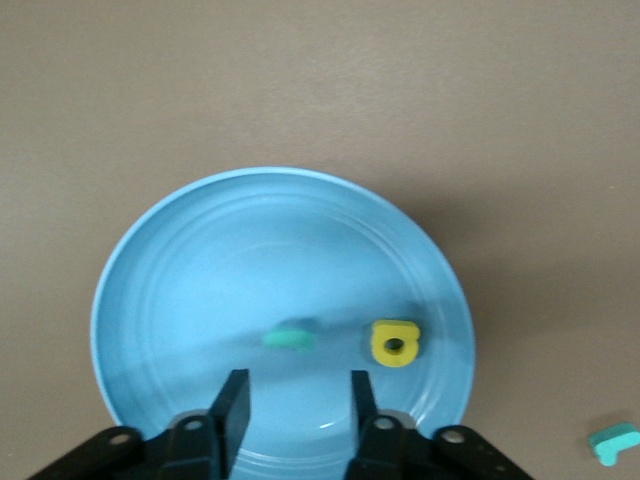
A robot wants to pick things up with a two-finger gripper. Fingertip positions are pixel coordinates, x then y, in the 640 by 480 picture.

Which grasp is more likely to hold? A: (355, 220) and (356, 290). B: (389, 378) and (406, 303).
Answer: B

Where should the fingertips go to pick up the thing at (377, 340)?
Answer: [[394, 308], [395, 372]]

